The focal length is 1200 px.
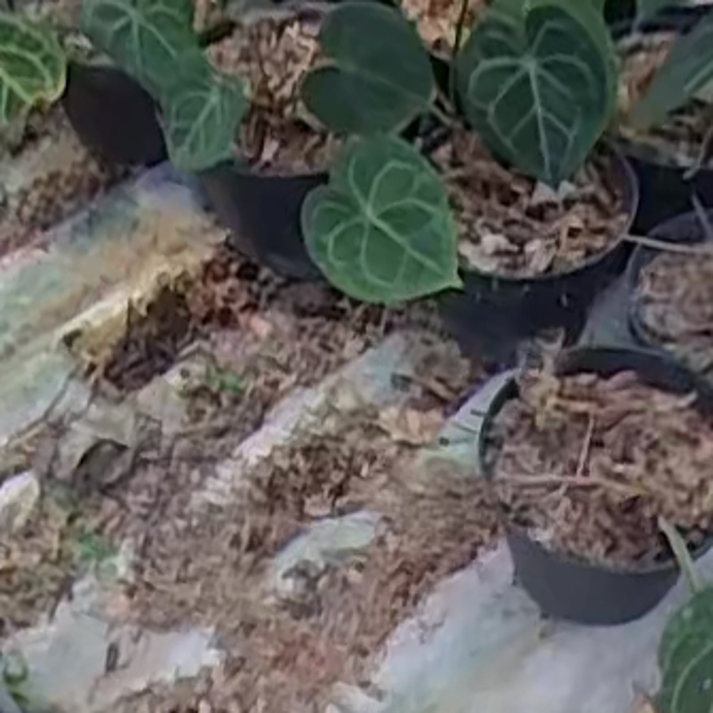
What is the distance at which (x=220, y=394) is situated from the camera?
739 millimetres

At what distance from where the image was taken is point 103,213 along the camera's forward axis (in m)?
0.85

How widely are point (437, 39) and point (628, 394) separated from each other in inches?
11.97

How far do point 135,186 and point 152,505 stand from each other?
0.27m

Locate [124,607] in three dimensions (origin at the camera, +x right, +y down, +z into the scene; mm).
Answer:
(-125, 136, 651)

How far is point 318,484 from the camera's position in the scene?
2.268ft

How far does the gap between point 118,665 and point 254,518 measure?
0.357 feet

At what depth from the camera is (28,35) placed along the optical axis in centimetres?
78.1

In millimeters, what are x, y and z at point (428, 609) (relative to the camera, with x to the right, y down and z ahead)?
(39, 137, 639)

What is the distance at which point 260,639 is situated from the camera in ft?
2.04

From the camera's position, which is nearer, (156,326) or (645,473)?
(645,473)

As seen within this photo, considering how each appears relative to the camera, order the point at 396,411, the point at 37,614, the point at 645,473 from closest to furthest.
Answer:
the point at 645,473 < the point at 37,614 < the point at 396,411

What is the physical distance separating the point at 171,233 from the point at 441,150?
221 millimetres

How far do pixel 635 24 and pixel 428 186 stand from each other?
0.22m

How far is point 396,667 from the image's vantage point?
61.3 centimetres

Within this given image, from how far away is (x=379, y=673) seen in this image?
0.61 metres

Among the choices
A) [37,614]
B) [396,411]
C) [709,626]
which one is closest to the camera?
[709,626]

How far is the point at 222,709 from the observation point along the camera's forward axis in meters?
0.60

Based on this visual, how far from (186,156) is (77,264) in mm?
145

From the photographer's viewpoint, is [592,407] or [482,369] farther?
[482,369]

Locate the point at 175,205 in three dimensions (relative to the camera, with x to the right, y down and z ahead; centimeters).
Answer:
(-12.0, -9.8, 85.0)

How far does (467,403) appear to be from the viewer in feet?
2.36

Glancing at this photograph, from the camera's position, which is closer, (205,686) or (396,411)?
(205,686)
